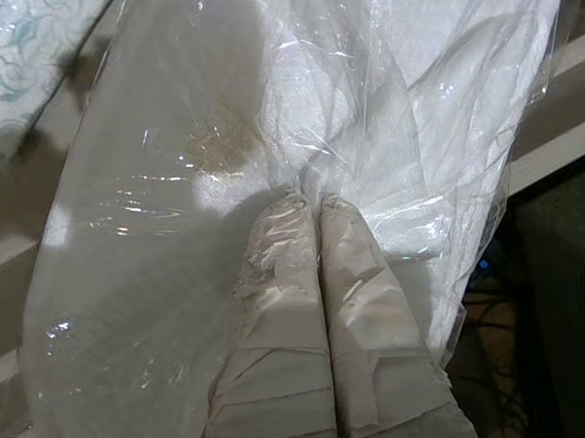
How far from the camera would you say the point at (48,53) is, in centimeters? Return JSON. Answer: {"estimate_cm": 31.9}
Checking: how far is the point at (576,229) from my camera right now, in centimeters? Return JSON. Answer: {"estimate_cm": 79.6}
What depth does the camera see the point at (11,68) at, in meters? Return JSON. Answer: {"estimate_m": 0.312}
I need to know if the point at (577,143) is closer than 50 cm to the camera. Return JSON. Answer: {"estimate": true}
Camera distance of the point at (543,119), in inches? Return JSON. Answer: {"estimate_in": 10.9}
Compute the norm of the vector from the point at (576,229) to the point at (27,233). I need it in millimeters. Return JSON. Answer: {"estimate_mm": 762}
